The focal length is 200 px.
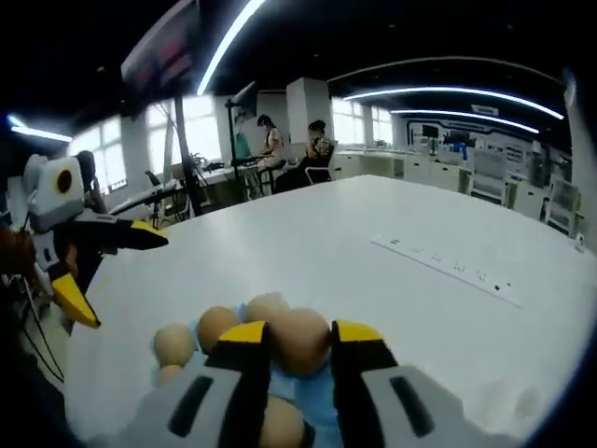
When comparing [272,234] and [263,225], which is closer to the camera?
[272,234]

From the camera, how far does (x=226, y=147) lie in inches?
150.75

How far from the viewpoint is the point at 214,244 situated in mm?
370

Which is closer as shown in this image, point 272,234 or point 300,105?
point 272,234

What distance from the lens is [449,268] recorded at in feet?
0.75

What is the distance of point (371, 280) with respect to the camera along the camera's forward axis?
23.6 cm

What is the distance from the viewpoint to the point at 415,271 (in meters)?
0.24

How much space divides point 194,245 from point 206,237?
40 millimetres

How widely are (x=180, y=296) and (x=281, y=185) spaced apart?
2.17 m

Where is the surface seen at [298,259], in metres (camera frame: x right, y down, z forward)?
(-0.003, 0.044, 0.299)

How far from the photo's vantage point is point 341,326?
3.88 inches

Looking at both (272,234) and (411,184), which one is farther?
(411,184)

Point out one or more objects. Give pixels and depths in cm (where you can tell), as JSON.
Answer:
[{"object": "white power strip", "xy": [448, 266], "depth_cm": 23.2}, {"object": "blue tray", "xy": [310, 403]}]

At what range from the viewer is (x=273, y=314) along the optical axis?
14.1cm

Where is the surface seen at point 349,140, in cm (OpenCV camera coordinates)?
(138.9, -260.9, 510.3)

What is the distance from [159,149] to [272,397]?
177.08 inches

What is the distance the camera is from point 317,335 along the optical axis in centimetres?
10.0

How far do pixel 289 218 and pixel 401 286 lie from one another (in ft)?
1.00
